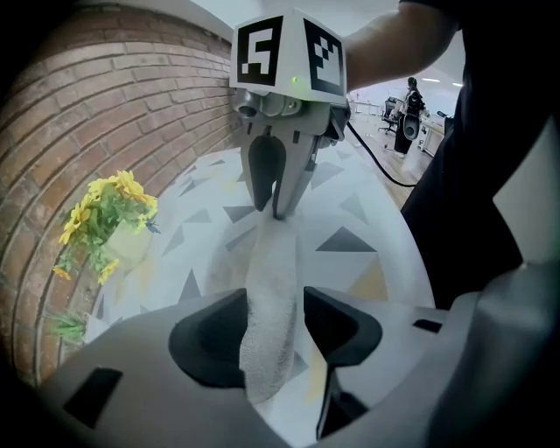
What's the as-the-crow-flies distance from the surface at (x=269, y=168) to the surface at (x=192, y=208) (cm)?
20.2 cm.

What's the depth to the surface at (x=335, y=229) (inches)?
7.1 in.

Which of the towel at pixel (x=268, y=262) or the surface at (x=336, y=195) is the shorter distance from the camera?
The towel at pixel (x=268, y=262).

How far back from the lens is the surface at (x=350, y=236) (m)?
0.168 m.

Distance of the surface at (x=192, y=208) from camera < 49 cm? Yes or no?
Yes.

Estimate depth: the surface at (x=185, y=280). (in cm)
15.8 cm.

